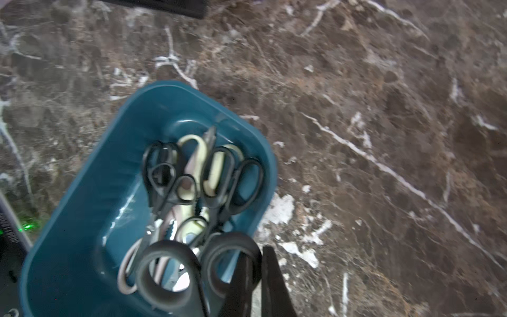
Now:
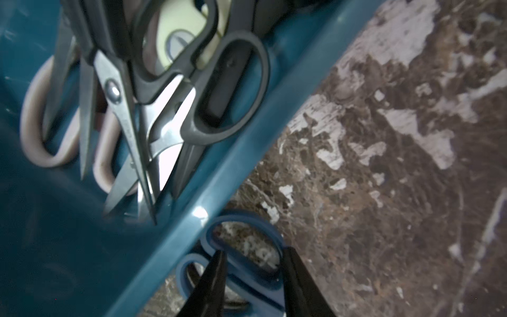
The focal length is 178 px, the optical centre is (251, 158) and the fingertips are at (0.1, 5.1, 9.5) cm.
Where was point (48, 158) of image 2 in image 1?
[127, 290]
